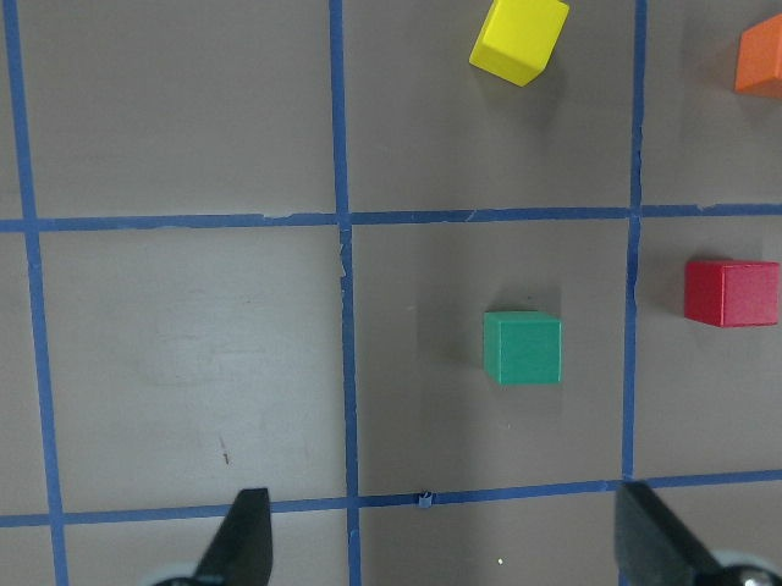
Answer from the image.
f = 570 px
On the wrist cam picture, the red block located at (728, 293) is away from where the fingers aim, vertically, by 29 millimeters up.
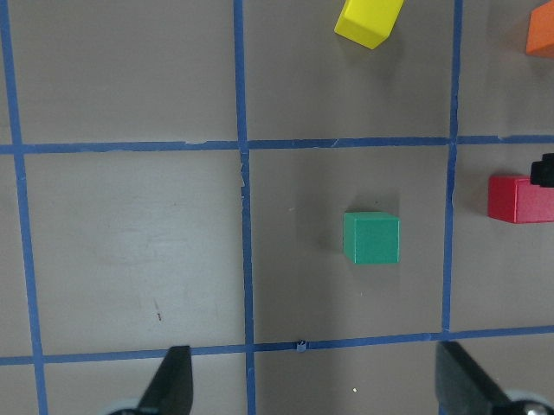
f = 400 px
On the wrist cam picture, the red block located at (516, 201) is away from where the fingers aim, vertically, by 37 millimeters up.
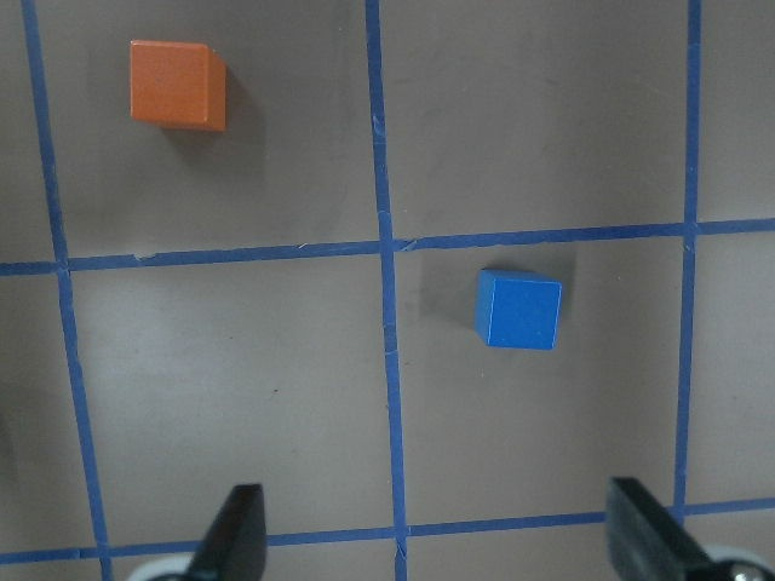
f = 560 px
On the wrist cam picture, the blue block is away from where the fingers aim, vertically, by 28 millimeters up.
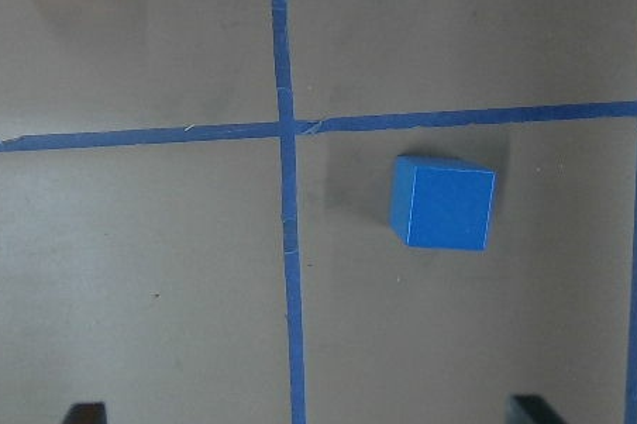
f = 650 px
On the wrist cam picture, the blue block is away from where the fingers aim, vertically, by 27 millimeters up.
